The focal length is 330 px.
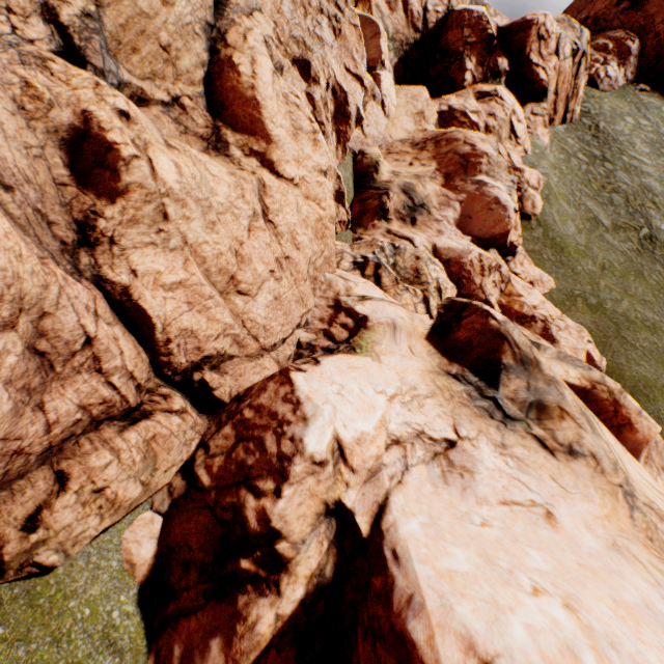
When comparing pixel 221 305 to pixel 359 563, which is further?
pixel 221 305

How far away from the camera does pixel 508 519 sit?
18.8 ft

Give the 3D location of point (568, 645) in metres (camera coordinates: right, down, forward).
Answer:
(2.41, 3.20, 3.39)

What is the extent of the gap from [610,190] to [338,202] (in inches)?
823

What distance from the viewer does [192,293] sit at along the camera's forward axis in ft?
20.4

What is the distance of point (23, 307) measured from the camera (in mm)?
4074

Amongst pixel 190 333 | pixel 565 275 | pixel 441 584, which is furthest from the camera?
pixel 565 275

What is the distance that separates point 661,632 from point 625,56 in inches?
1767

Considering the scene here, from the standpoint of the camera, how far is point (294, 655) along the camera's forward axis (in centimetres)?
439

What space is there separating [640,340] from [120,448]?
20.7 metres

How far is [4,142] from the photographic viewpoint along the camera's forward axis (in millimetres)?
4383

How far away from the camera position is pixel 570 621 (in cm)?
370

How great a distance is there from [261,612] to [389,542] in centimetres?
198

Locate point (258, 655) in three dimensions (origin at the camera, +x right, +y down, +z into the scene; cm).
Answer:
(-96, 423, 434)

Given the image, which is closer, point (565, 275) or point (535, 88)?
point (565, 275)

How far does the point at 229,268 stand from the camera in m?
6.89

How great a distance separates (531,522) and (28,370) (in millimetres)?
7994

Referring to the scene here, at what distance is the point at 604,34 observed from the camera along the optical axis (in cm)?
3192

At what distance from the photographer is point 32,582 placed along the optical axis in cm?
445

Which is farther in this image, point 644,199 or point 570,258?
point 644,199

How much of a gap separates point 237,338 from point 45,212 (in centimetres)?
366

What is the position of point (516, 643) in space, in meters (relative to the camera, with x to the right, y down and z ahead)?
(1.83, 3.10, 3.30)

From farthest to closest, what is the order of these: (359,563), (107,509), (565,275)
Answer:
(565,275) > (107,509) > (359,563)
